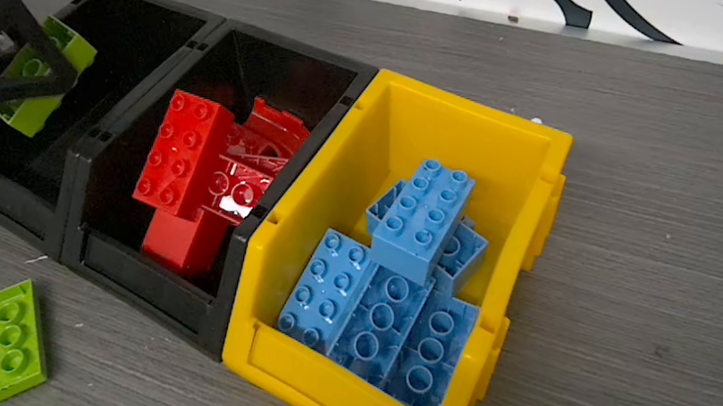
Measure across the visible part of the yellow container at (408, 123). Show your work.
True span ≈ 12.4 cm
Edge pixels: (264, 220), (506, 316)
Span in pixels = √((506 - 264)² + (316 - 220)²) = 260 px
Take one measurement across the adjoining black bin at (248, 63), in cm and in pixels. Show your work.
True span ≈ 18.3 cm
Edge pixels: (123, 295), (267, 32)
Span in pixels = √((267 - 123)² + (295 - 32)²) = 300 px
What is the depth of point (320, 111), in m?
0.42
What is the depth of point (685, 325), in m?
0.34
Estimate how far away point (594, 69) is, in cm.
48.7
